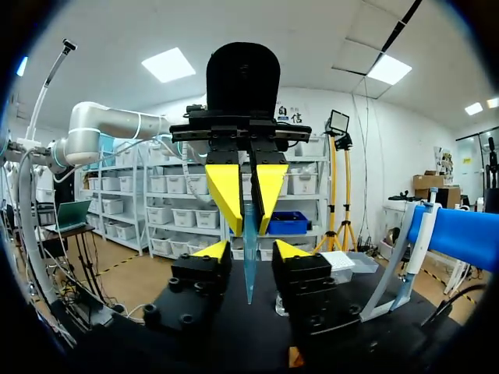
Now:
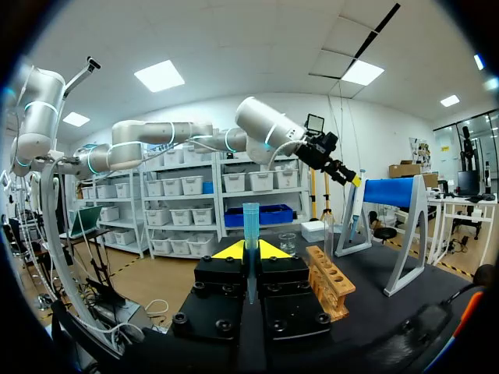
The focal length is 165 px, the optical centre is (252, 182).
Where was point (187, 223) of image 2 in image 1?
[189, 224]
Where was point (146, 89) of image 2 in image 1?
[156, 79]
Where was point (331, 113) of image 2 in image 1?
[356, 114]
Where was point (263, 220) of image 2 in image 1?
[272, 230]
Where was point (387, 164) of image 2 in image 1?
[412, 174]
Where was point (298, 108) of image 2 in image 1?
[320, 105]
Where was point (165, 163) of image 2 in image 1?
[170, 157]
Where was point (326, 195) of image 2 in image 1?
[346, 206]
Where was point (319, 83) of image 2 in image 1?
[343, 79]
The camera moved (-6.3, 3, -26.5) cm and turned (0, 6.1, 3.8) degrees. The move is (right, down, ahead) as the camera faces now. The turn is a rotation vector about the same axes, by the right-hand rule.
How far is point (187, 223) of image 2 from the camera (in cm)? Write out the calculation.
In image 1: (189, 224)
Lens distortion: too large to triangulate
Depth: about 208.0 cm
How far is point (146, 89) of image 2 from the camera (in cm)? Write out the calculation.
In image 1: (156, 79)
Lens distortion: too large to triangulate
Depth: about 193.1 cm
